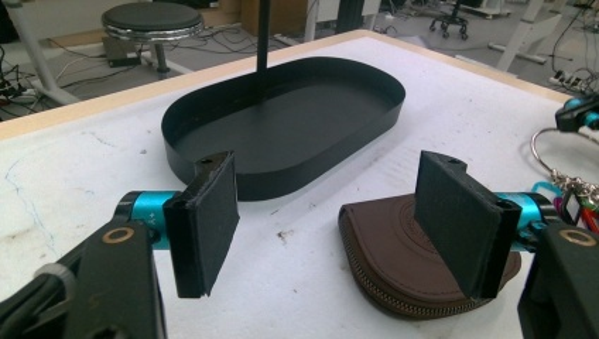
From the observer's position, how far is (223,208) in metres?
0.09

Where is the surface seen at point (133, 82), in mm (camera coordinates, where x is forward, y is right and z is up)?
(1712, -934, 488)

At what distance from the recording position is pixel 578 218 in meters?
0.26

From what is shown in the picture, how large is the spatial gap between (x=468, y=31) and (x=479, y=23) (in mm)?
525

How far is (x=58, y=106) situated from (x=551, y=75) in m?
3.33

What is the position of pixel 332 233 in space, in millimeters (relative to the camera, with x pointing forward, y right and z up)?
(231, 25, -48)

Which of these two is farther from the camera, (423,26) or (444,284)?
(423,26)

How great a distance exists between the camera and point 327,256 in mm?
215

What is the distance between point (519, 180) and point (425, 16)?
3.83 metres

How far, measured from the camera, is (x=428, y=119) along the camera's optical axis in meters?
0.38

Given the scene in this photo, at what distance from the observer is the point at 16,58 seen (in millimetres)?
1645

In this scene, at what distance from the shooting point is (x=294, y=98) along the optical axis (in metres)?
0.39

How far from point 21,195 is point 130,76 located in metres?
1.80

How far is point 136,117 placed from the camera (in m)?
0.33

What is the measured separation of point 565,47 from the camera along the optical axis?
9.612 ft

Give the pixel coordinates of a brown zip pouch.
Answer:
(396,239)

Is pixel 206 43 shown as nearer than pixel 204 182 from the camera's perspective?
No

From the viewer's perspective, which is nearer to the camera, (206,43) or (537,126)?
(537,126)
